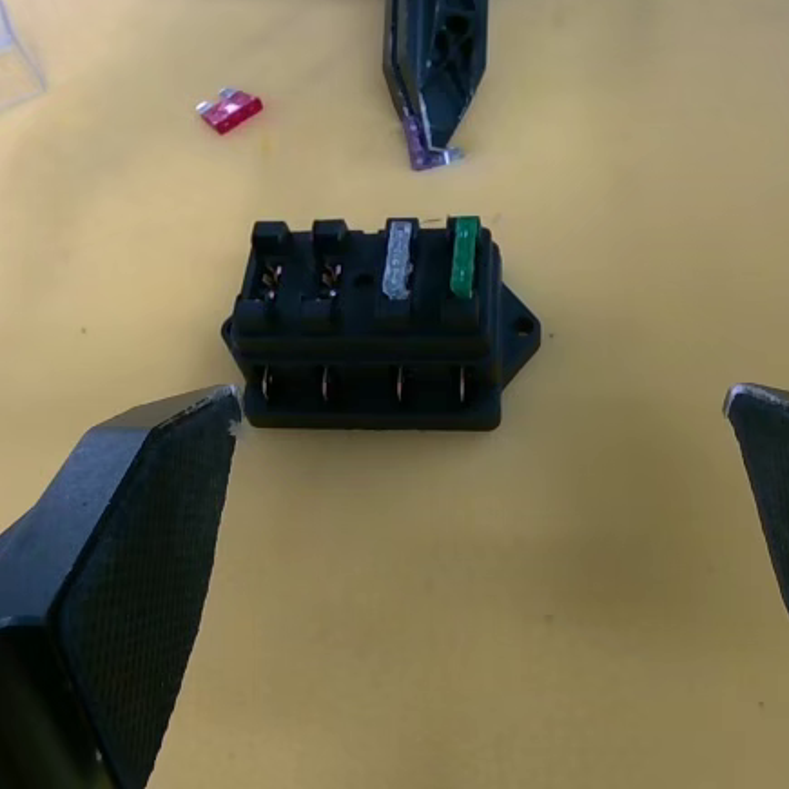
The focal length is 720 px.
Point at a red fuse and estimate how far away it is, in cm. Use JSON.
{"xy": [233, 107], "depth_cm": 24.3}
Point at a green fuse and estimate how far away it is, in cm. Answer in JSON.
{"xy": [467, 227], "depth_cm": 15.9}
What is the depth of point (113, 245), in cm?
21.7
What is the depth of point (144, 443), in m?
0.074
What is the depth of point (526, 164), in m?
0.215
